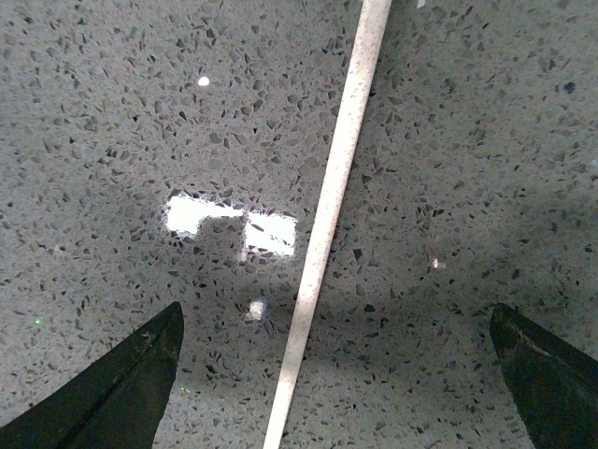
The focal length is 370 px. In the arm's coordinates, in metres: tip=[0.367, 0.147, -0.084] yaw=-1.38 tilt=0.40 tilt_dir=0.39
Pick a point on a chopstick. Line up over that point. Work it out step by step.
Chopstick: pixel (327, 224)
Where the gripper would land: (328, 300)
Gap right in the picture ≈ -0.001 m
Gap up in the picture ≈ 0.023 m
Picture right, in the arm's axes = (cos(yaw), sin(yaw)) = (cos(-1.38), sin(-1.38)) = (0.190, -0.982)
Picture up, in the arm's axes = (-sin(yaw), cos(yaw)) = (0.982, 0.190)
Move = gap right * picture right + gap up * picture up = -0.001 * (0.190, -0.982) + 0.023 * (0.982, 0.190) = (0.022, 0.005) m
Goal = tip + move = (0.367, 0.147) + (0.022, 0.005) = (0.389, 0.152) m
Length of the move = sqrt(0.022^2 + 0.005^2) = 0.023 m
Lined up before the move (within 0.02 m)? 0.023 >= 0.02, so no
